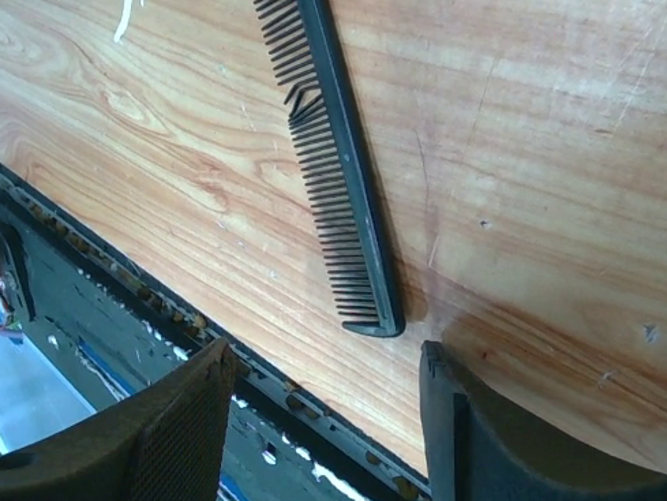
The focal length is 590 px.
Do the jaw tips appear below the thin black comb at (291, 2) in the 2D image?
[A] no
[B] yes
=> B
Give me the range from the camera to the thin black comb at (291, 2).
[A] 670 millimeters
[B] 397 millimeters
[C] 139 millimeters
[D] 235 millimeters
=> C
